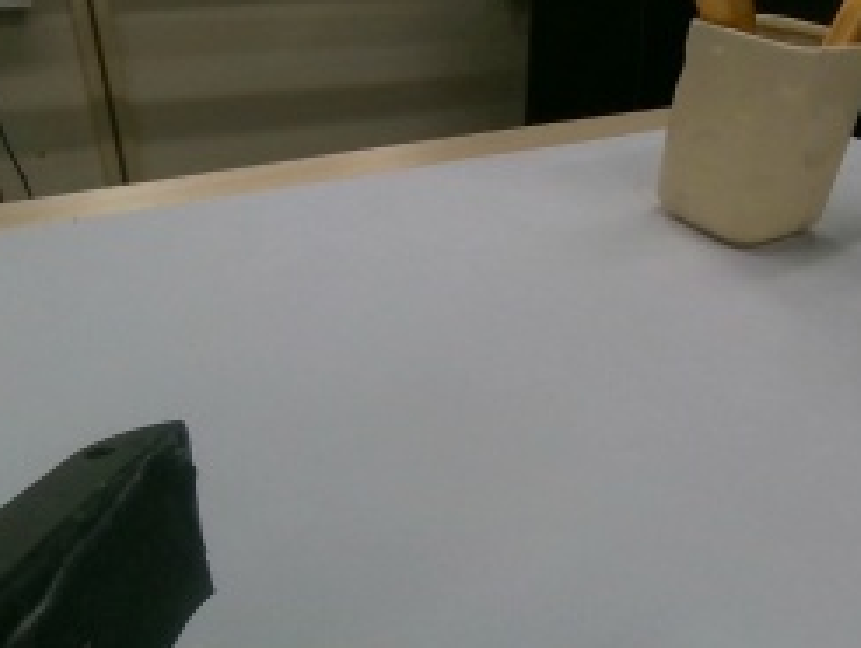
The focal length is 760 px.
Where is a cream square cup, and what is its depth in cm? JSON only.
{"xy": [761, 127], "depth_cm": 39.5}
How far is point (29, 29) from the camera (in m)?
1.21
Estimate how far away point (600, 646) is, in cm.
20.8
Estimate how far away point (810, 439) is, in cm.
29.3
